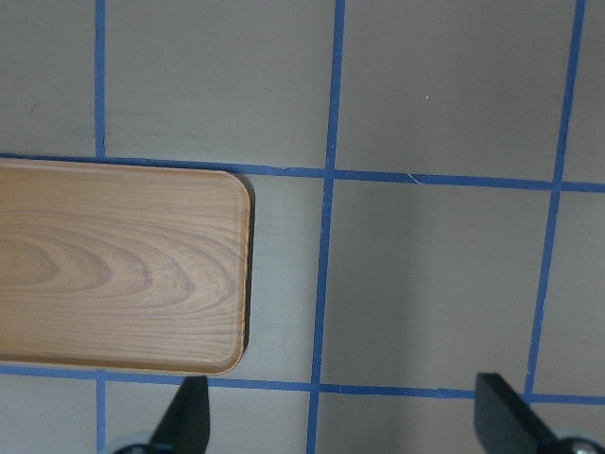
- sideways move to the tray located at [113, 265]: Left 225mm
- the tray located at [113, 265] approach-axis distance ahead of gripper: 321mm
